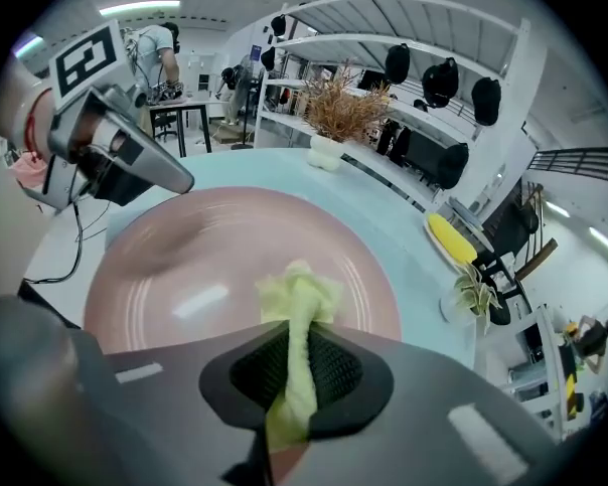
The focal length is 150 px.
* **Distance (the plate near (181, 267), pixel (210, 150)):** 173.1 cm
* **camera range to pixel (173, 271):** 11.5 cm
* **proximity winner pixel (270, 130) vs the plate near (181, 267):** the plate near (181, 267)
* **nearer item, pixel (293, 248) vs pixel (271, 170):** pixel (293, 248)
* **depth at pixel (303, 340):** 8.9 cm
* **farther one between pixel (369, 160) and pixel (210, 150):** pixel (210, 150)
